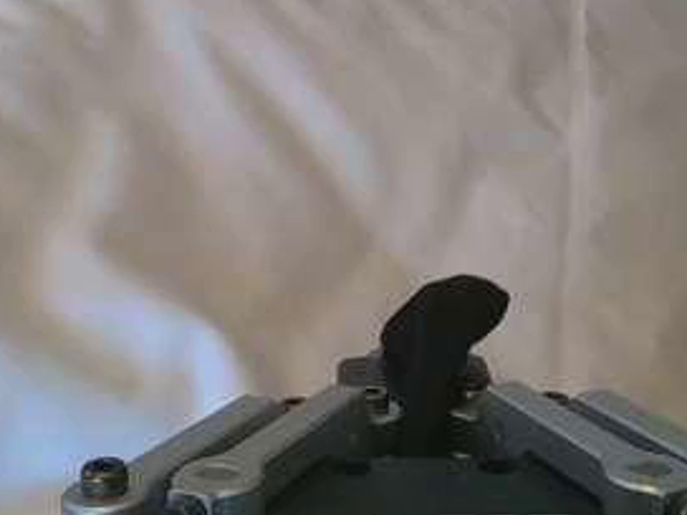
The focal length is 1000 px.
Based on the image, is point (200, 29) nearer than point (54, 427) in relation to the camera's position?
No

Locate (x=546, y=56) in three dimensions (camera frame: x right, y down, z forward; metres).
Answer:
(0.106, -0.106, 0.514)

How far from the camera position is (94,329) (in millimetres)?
300

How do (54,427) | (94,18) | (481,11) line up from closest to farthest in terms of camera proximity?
(54,427)
(94,18)
(481,11)

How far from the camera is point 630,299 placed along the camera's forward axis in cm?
38.6

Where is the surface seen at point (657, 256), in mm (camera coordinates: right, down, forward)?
(130, -1, 413)

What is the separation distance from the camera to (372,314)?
35.3cm

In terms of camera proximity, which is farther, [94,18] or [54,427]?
[94,18]

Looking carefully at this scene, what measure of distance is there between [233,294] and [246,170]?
6.8cm

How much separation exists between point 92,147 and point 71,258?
0.201 ft

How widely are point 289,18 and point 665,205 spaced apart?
0.634 feet

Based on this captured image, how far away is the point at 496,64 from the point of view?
0.49 meters

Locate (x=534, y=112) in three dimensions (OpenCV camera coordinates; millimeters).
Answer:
(90, -69, 467)

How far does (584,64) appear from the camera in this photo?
1.716ft

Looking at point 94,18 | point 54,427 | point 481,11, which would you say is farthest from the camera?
point 481,11

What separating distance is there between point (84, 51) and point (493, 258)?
0.610 ft

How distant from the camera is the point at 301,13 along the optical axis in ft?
1.55

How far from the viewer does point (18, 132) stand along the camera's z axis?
0.35 metres

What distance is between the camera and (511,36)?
1.705 ft

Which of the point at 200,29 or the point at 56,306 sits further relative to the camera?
the point at 200,29

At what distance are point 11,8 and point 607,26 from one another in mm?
339

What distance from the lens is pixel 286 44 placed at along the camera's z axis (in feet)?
1.48

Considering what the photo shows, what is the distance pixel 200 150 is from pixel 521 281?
13.3 cm
